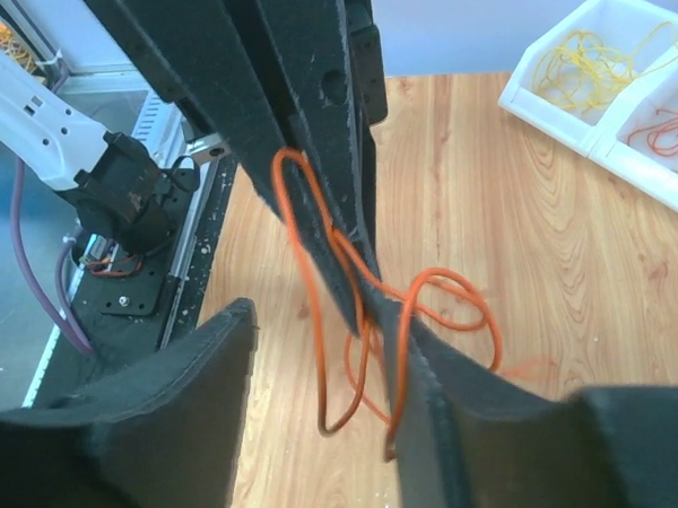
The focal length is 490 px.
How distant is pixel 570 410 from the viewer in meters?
0.04

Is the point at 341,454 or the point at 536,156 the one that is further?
the point at 536,156

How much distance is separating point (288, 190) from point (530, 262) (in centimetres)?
41.1

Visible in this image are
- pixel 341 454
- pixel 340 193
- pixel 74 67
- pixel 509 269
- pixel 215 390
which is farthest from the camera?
pixel 74 67

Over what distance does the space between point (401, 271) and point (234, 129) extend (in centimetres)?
39.7

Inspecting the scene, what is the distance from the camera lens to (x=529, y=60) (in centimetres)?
53.3

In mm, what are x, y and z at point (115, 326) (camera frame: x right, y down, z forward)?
(-244, 80, 526)

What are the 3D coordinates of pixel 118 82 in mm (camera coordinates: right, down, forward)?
(-337, -261, 733)

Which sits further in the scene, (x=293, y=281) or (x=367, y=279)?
(x=293, y=281)

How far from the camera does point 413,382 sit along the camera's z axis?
0.09m

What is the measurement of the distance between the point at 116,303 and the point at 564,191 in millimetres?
508

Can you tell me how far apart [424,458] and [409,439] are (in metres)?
0.01

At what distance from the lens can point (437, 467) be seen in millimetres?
67

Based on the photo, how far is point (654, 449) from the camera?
0.101 ft

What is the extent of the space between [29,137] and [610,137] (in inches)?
21.40

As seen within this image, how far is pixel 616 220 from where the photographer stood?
503 mm

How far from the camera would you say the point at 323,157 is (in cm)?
13.8

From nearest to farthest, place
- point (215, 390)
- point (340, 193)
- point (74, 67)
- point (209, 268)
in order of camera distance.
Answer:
1. point (215, 390)
2. point (340, 193)
3. point (209, 268)
4. point (74, 67)

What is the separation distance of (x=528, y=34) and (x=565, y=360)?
425 mm

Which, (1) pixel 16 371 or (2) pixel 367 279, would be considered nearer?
(2) pixel 367 279

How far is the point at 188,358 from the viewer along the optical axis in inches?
3.79

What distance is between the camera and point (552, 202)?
1.721 feet

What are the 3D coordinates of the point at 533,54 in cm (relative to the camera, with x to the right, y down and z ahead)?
(21.5, -22.0, 53.4)
